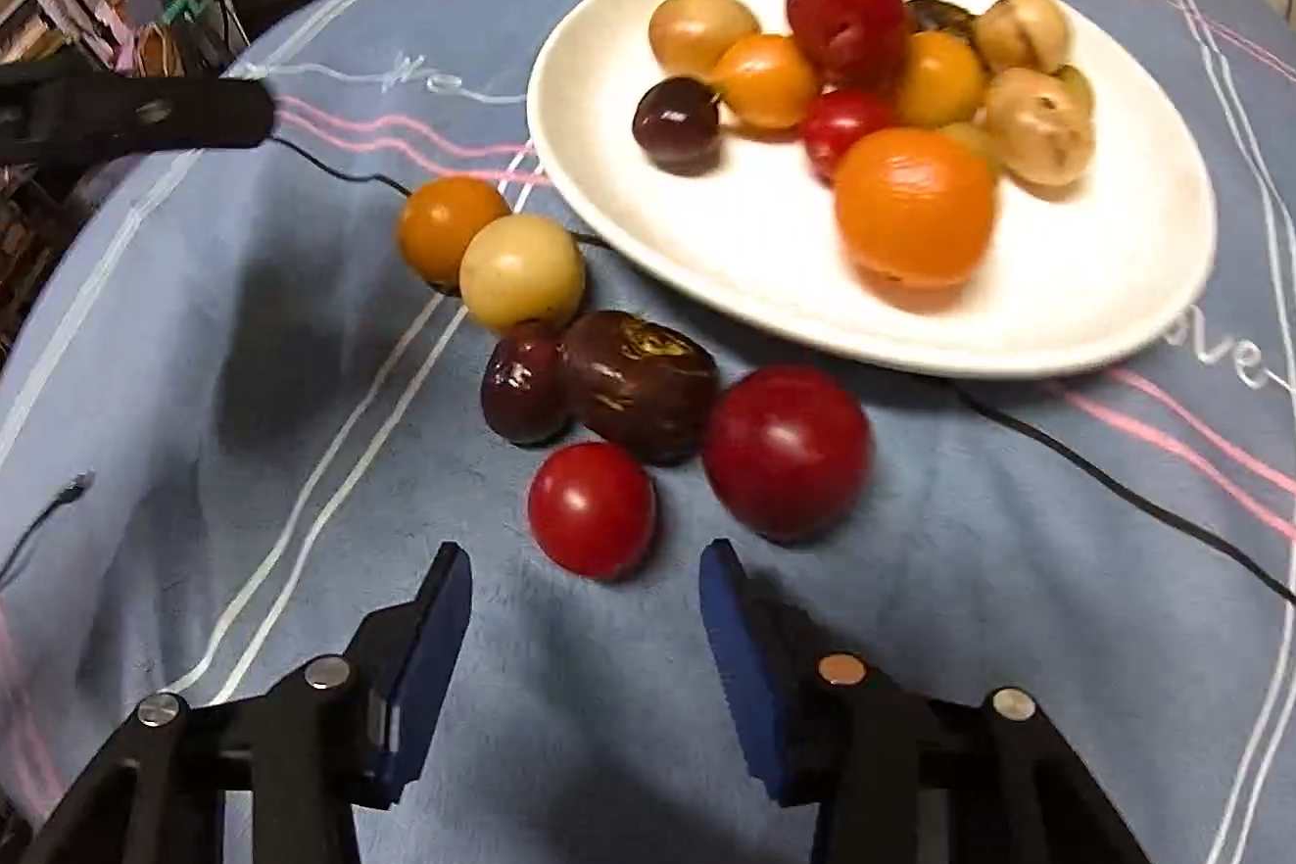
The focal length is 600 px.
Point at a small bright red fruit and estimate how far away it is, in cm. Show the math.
Location: (592, 496)
Edge pixels: (591, 442), (591, 577)
Size in the image = 577 − 442 = 135 px
Actual size ≈ 3.1 cm
Depth = focal length × actual size ÷ size in the image = 600 × 3.1 ÷ 135 = 13.8 cm
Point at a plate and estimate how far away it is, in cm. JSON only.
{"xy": [1081, 278], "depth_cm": 13.5}
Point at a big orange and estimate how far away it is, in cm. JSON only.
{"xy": [913, 195], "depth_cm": 12.0}
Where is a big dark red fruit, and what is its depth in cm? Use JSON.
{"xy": [847, 14], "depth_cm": 13.4}
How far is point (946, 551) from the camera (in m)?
0.122
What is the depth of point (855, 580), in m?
0.127
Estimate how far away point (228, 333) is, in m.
0.227
